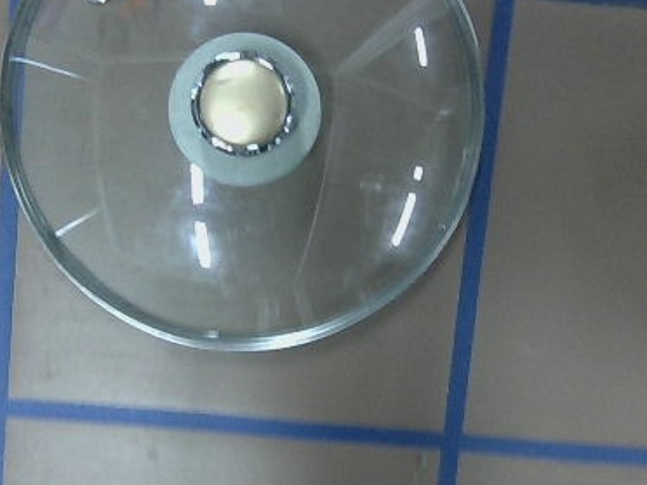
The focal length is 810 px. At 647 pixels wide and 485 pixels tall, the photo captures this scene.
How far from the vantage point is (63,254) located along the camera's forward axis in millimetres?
370

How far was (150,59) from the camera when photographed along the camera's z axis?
1.208 feet

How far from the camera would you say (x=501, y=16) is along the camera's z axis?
38.7 cm

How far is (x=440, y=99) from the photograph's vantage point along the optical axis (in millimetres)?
385

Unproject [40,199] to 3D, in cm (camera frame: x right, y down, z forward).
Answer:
(-13.0, -2.0, 36.7)

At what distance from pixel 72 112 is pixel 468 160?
0.185m

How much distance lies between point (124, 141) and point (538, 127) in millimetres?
191

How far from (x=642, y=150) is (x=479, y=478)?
0.171 m

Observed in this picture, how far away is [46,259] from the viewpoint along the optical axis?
37.4 cm

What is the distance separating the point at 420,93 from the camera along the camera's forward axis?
1.259ft

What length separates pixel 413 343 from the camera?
38.0 cm

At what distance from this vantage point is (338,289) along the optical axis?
38.3cm

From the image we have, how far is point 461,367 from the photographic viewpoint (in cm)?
38.1

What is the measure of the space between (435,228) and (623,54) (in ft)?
0.383

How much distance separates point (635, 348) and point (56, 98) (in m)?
0.294

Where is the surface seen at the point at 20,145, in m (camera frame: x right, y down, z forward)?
(-0.138, -0.044, 0.364)

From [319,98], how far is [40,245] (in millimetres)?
147

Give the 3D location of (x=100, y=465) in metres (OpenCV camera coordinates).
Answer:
(-0.106, 0.106, 0.374)
